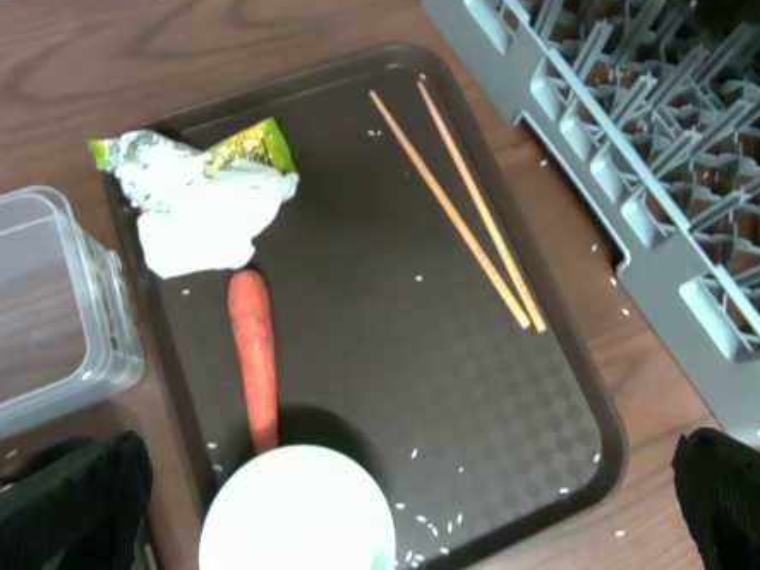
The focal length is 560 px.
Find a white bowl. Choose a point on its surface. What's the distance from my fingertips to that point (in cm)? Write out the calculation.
Where the fingertips would meet: pixel (410, 459), depth ≈ 9.5 cm
White bowl: pixel (299, 515), depth ≈ 36.7 cm
Forward = object depth - fingertip depth = 36.7 - 9.5 = 27.2 cm
Right of the fingertips ≈ -7.6 cm
Down from the fingertips ≈ 13.4 cm
Straight-line distance = √(forward² + right² + down²) = √(27.2² + (-7.6)² + 13.4²) = 31.3 cm
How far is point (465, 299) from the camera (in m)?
0.439
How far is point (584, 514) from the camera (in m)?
0.393
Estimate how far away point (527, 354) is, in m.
0.430
